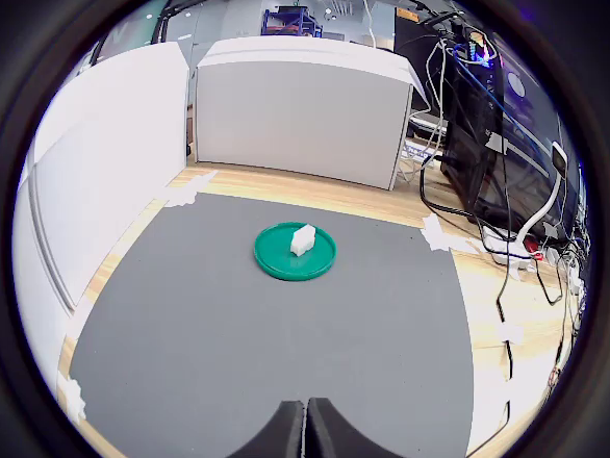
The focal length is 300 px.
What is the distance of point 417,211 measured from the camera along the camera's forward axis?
41.6 centimetres

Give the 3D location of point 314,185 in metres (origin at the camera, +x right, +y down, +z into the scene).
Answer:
(0.015, -0.065, 0.441)

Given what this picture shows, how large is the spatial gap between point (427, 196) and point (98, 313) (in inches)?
20.29

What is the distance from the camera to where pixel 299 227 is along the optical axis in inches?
13.67

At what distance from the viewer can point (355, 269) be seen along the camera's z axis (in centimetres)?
30.5

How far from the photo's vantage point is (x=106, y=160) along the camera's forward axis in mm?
250

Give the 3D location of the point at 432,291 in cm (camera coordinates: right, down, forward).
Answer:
(13.7, 6.6, 28.3)

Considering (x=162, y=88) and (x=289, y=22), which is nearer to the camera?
(x=162, y=88)

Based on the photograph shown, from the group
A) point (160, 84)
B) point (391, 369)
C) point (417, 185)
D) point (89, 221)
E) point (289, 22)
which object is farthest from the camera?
point (289, 22)

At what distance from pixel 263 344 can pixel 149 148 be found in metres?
0.31

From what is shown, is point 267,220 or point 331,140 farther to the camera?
point 331,140

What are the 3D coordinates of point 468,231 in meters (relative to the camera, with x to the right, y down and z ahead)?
(0.257, 0.000, 0.390)

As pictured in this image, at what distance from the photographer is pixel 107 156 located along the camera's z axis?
0.817 ft

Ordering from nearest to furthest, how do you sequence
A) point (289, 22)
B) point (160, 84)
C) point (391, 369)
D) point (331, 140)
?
point (391, 369), point (160, 84), point (331, 140), point (289, 22)

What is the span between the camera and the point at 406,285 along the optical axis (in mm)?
290

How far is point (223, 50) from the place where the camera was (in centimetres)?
36.2

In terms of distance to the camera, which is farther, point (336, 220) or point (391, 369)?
point (336, 220)

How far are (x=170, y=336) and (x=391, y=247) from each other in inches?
10.33

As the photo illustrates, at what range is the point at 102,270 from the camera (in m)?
0.26

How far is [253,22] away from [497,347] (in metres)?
4.96

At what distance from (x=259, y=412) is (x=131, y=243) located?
10.08 inches

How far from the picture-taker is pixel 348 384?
19.6 cm

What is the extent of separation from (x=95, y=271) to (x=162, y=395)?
0.613ft
